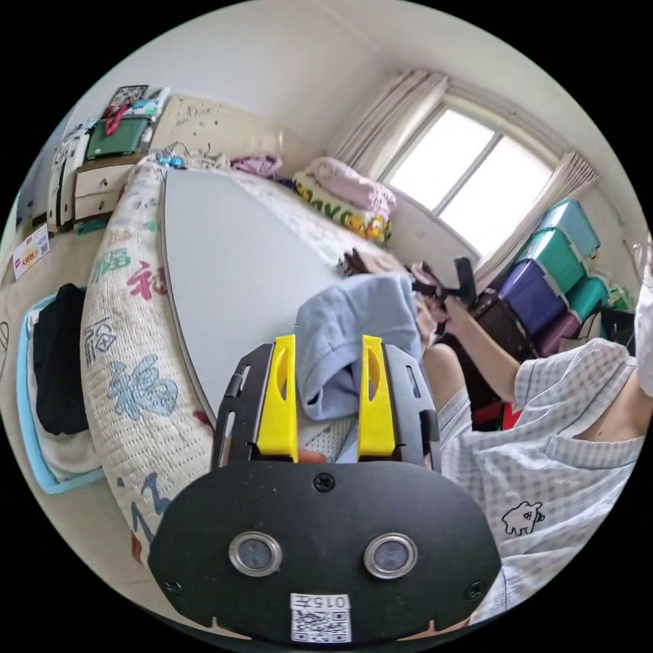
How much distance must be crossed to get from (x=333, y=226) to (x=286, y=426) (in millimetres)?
1381

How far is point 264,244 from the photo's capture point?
0.492 m

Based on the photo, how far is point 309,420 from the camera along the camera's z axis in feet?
0.749

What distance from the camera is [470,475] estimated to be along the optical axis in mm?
259

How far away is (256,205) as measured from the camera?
72.9 cm

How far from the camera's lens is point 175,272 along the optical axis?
0.263m

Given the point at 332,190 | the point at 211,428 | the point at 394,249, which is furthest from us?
the point at 394,249

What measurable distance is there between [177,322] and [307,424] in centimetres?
22.7

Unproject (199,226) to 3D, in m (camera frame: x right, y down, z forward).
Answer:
(-0.350, -0.282, 0.394)

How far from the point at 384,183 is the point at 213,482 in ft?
8.622

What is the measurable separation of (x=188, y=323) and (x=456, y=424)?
0.694 m

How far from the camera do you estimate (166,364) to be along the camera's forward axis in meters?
0.182

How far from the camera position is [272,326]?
306mm

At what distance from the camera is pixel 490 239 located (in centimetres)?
135.2

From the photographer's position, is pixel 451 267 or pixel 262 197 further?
pixel 451 267

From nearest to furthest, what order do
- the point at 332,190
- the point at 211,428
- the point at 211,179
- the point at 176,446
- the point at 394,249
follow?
the point at 176,446, the point at 211,428, the point at 211,179, the point at 332,190, the point at 394,249

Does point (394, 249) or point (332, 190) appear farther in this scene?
point (394, 249)

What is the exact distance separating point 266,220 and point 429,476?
2.684ft

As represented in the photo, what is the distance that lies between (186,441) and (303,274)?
433 mm

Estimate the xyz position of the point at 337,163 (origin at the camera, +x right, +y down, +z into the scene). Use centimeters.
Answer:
(7.0, -157.7, 137.0)

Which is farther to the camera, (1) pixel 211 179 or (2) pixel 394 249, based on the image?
(2) pixel 394 249

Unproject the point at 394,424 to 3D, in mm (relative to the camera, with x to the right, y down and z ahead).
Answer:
(26, 36, 67)

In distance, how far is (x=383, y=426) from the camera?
0.220 ft
